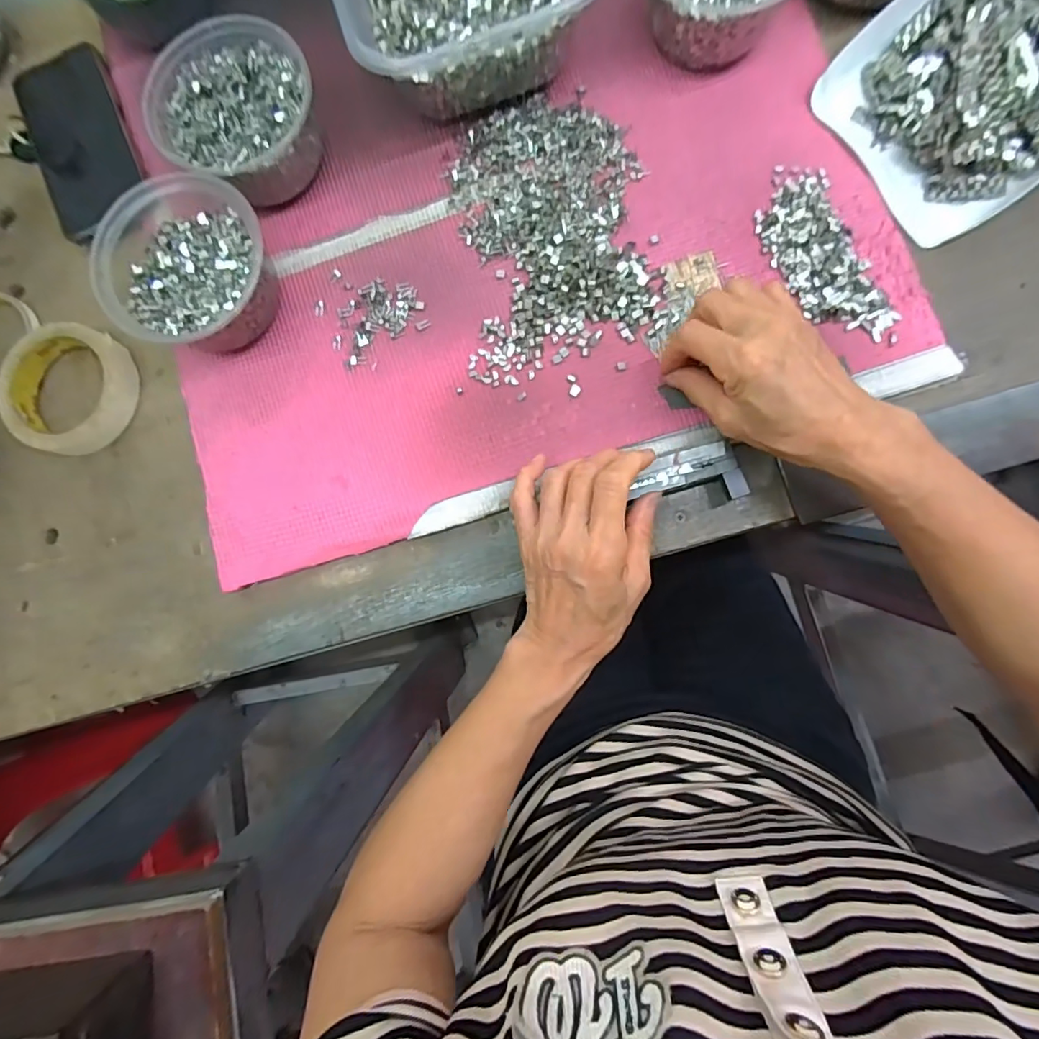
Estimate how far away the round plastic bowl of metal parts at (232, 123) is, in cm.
38.2
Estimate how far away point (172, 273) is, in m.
0.346
